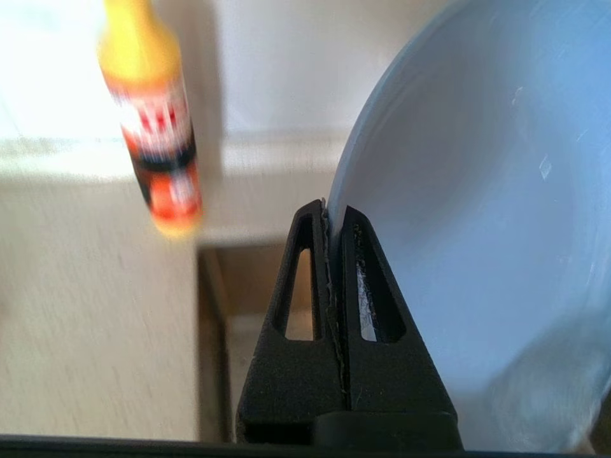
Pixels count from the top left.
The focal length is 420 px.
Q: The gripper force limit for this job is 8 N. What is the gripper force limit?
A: The gripper force limit is 8 N.
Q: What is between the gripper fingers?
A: The rim of a plate is between the gripper fingers.
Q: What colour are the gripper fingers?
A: The gripper fingers are black.
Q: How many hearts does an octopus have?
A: Three
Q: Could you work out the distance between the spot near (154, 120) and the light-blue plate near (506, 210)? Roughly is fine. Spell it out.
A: Twenty-six centimetres.
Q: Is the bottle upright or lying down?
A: Upright
